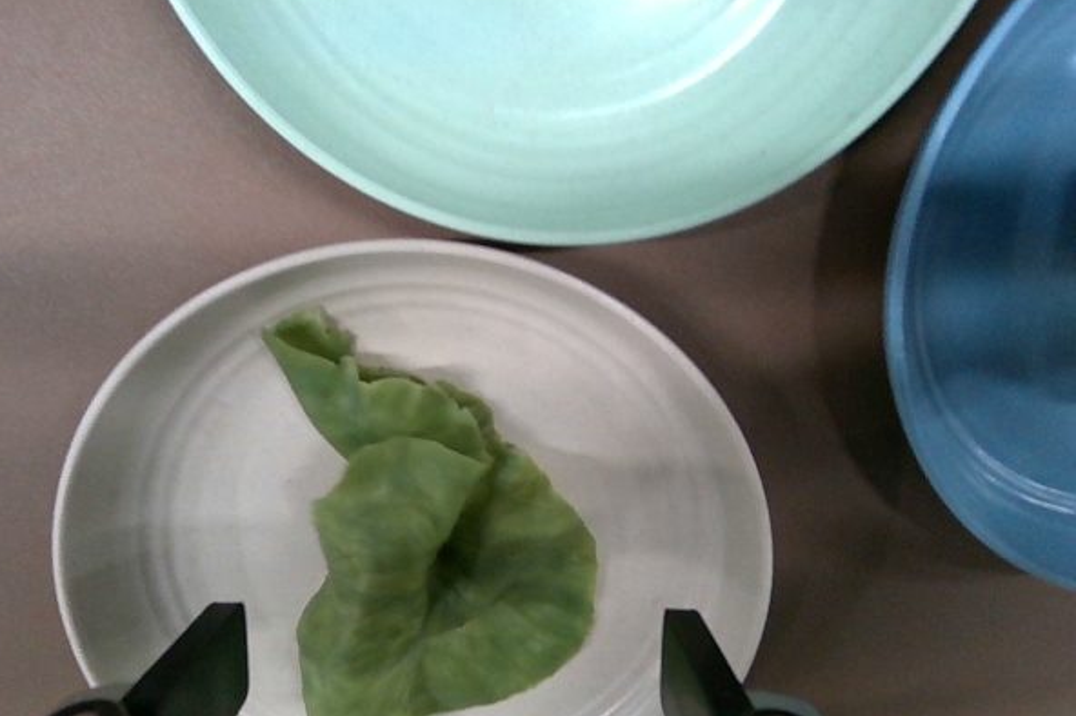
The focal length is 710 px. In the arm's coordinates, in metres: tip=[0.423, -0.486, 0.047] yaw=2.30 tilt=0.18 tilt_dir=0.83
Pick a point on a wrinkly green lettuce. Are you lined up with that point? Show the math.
Wrinkly green lettuce: pixel (429, 560)
Spot straight below the gripper: (460, 570)
Offset right in the picture ≈ -0.008 m
Offset up in the picture ≈ 0.006 m
Picture right, in the arm's axes = (cos(yaw), sin(yaw)) = (cos(2.30), sin(2.30)) = (-0.666, 0.746)
Picture up, in the arm's axes = (-sin(yaw), cos(yaw)) = (-0.746, -0.666)
Move = offset right * picture right + offset up * picture up = -0.008 * (-0.666, 0.746) + 0.006 * (-0.746, -0.666) = (0.001, -0.010) m
Goal = tip + move = (0.423, -0.486) + (0.001, -0.010) = (0.424, -0.496) m
Length of the move = sqrt(0.001^2 + (-0.010)^2) = 0.010 m
Lined up (within 0.02 m)? 0.010 < 0.02, so yes
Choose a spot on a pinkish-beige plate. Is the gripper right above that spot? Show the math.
Pinkish-beige plate: pixel (168, 460)
Spot straight below the gripper: (460, 570)
Offset right in the picture ≈ -0.082 m
Offset up in the picture ≈ 0.029 m
Picture right, in the arm's axes = (cos(yaw), sin(yaw)) = (cos(2.30), sin(2.30)) = (-0.666, 0.746)
Picture up, in the arm's axes = (-sin(yaw), cos(yaw)) = (-0.746, -0.666)
Move = offset right * picture right + offset up * picture up = -0.082 * (-0.666, 0.746) + 0.029 * (-0.746, -0.666) = (0.033, -0.080) m
Goal = tip + move = (0.423, -0.486) + (0.033, -0.080) = (0.456, -0.566) m
Length of the move = sqrt(0.033^2 + (-0.080)^2) = 0.087 m
Lined up (within 0.02 m)? 0.087 >= 0.02, so no
